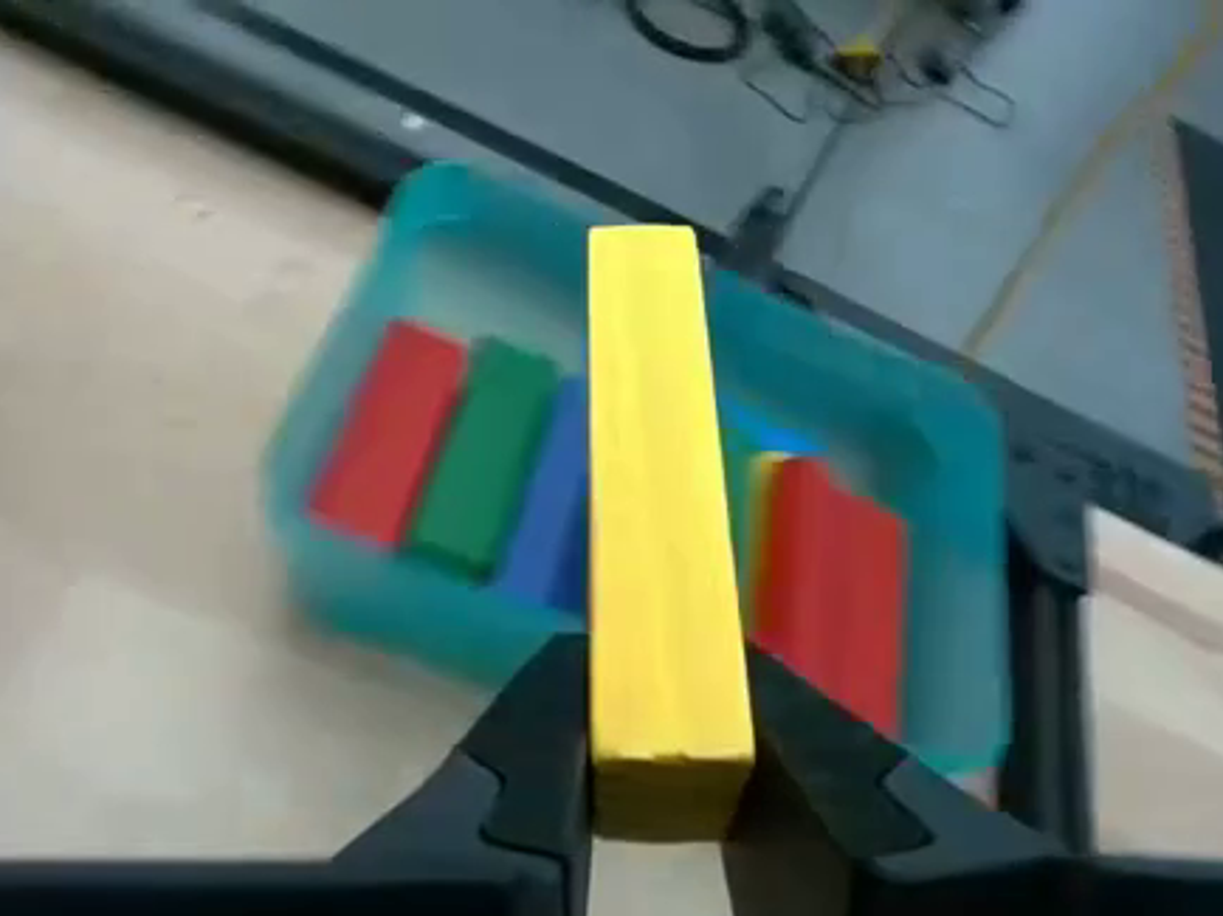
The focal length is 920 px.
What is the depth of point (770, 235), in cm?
32.7
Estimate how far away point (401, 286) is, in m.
0.261
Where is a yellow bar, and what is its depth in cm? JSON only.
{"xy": [666, 646], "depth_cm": 8.8}
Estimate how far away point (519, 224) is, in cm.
26.4
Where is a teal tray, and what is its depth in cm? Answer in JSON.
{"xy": [474, 269], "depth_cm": 27.8}
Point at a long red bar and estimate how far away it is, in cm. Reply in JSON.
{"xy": [367, 489], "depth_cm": 23.5}
